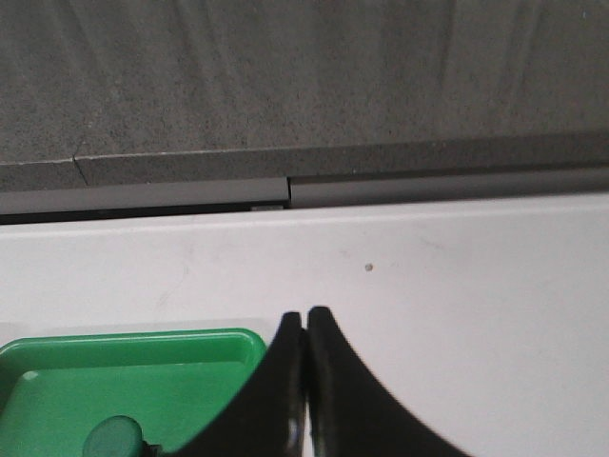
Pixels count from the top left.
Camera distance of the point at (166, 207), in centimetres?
58.1 cm

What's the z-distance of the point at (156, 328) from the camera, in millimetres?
461 mm

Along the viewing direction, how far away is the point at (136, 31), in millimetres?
718 mm

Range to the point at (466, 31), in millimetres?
665 mm

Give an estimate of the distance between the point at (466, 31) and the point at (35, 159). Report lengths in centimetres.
57.7 cm

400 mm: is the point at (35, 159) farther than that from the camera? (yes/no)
yes

